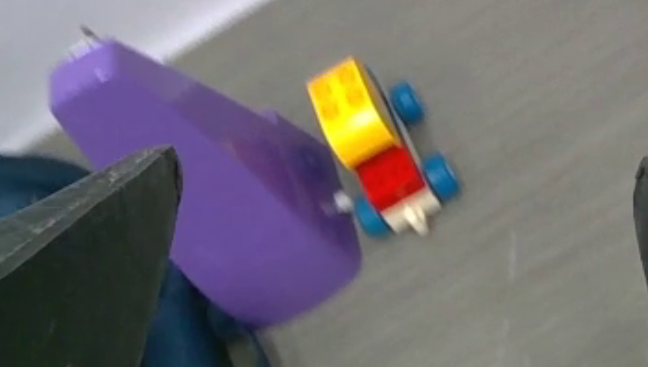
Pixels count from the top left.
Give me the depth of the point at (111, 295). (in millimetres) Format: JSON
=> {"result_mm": 128}
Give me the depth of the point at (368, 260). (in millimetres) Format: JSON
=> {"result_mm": 493}
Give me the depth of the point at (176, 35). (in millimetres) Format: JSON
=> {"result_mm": 690}
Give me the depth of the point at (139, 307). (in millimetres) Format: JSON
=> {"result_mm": 140}
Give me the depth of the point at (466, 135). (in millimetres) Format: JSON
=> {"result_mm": 499}
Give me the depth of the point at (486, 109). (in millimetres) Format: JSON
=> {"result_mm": 500}
